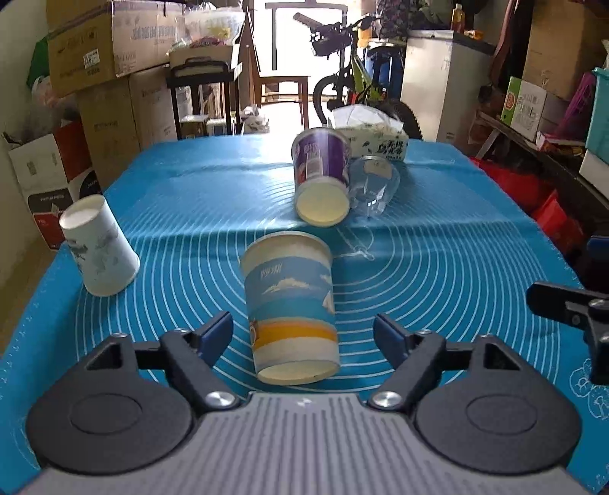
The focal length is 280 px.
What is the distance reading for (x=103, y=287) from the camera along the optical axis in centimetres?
22.1

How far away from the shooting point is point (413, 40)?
4.506 ft

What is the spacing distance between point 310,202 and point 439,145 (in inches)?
17.31

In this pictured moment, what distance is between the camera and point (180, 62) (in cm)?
64.0

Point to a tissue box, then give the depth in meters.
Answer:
(377,139), 0.442 meters

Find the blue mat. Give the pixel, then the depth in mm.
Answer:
[438, 274], 263 mm

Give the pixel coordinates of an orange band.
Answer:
(295, 332)

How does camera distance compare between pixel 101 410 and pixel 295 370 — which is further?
pixel 295 370

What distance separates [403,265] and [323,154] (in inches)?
5.85

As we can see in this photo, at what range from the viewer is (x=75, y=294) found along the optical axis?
8.79 inches

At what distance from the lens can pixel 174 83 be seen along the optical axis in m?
0.669

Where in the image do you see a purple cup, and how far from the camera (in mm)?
[322,177], 279 mm

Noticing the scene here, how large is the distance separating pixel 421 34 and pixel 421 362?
189.8cm

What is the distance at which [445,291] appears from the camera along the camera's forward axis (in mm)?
246

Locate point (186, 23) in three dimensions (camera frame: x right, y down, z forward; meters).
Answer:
(-0.360, -0.693, 0.606)

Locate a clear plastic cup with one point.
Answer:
(375, 187)

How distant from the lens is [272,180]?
39.1cm

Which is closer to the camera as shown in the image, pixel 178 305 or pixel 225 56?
pixel 178 305

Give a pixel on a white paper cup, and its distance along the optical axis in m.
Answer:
[99,248], 0.204 m

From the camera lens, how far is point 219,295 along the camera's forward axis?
0.782 feet

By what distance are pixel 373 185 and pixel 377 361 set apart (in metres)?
0.196

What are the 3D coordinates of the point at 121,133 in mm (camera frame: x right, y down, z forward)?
(-556, -354, 679)

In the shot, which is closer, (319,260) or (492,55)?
(319,260)
